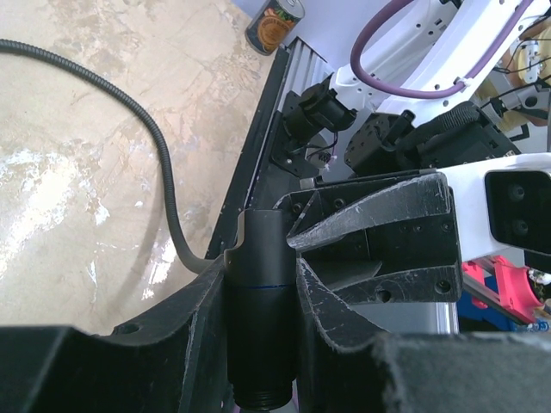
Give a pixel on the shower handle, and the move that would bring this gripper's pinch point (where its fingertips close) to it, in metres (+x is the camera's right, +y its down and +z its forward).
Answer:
(261, 249), offset (0.002, -0.011, -0.039)

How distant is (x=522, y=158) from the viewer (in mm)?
178

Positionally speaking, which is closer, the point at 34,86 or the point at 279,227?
the point at 279,227

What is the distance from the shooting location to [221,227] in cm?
49.7

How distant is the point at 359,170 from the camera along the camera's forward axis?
0.31m

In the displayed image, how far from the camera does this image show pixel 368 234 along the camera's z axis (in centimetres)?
20.9

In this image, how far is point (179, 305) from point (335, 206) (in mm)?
138

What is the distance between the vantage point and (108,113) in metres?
0.45

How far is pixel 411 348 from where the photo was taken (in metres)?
0.03

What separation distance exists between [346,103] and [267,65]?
0.819 feet

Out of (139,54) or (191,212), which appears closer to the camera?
(191,212)

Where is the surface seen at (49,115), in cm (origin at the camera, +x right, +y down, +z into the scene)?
(-28.2, -11.4, 40.4)

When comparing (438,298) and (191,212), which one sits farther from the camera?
(191,212)

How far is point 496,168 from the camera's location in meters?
0.18

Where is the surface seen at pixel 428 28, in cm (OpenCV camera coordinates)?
(18.4, -22.5, 41.4)

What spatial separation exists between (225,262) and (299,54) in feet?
2.54

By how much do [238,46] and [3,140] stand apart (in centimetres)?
45.4

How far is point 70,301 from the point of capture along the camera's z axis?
0.35m
